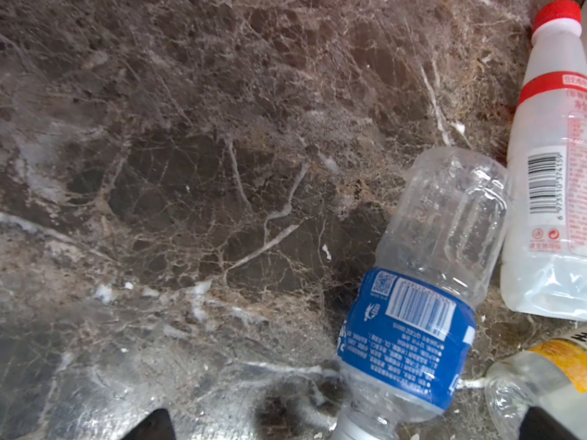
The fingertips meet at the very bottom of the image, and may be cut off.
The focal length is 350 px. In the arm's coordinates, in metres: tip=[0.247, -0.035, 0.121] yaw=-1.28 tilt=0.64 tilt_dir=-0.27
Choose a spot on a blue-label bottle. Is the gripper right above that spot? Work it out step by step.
Blue-label bottle: pixel (417, 313)
Where the gripper would land: (273, 336)
Error right in the picture ~ 0.055 m
Error up in the picture ~ 0.017 m
Picture right, in the arm's axes = (cos(yaw), sin(yaw)) = (cos(-1.28), sin(-1.28)) = (0.287, -0.958)
Picture up, in the arm's axes = (-sin(yaw), cos(yaw)) = (0.958, 0.287)
Move = error right * picture right + error up * picture up = 0.055 * (0.287, -0.958) + 0.017 * (0.958, 0.287) = (0.032, -0.048) m
Goal = tip + move = (0.247, -0.035) + (0.032, -0.048) = (0.279, -0.083) m
Length of the move = sqrt(0.032**2 + (-0.048)**2) = 0.058 m
Lined up (within 0.02 m)? 0.058 >= 0.02, so no
